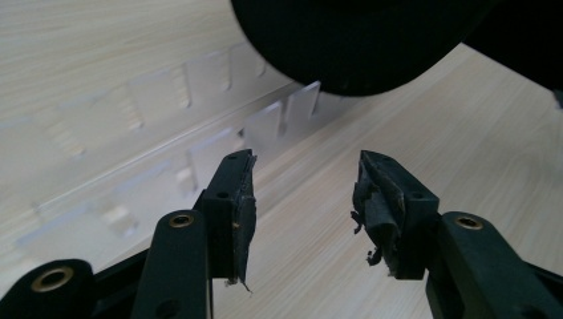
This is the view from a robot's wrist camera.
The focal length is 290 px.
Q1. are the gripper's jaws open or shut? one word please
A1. open

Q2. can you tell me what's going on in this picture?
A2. a black two-fingered gripper with worn pads is over a pale wood-grain surface, with a clear slotted plastic piece on it and a dark rounded shape at the top.

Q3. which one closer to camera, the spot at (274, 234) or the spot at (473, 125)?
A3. spot at (274, 234)

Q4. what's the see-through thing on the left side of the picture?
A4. it's a clear plastic piece with a row of slots or compartments.

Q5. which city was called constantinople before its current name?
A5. istanbul

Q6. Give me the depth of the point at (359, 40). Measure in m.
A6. 0.20

